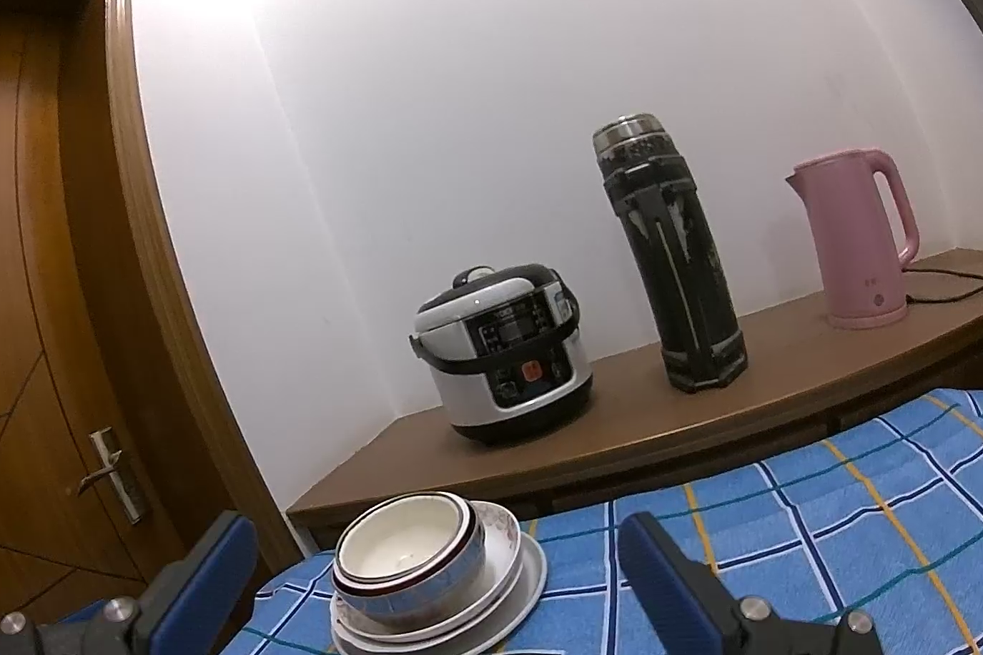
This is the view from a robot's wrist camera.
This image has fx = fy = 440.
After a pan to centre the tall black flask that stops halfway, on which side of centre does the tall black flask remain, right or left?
Right.
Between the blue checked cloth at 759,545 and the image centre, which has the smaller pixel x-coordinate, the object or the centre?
The centre.
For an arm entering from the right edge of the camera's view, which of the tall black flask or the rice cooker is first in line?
The tall black flask.
